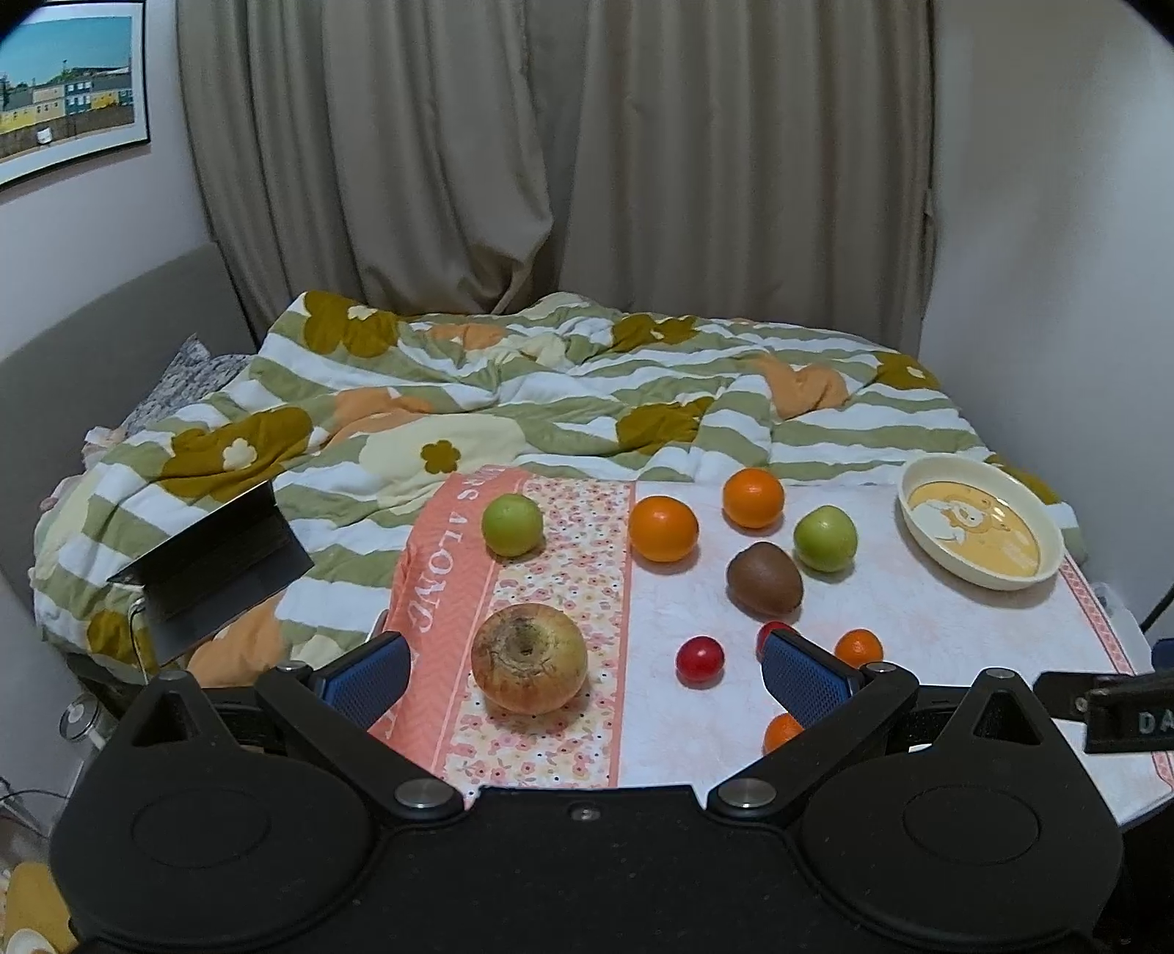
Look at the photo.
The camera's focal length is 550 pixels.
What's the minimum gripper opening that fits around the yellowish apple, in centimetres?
7.1 cm
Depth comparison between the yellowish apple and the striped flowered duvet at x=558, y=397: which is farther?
the striped flowered duvet
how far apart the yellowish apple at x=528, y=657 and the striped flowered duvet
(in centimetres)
77.8 cm
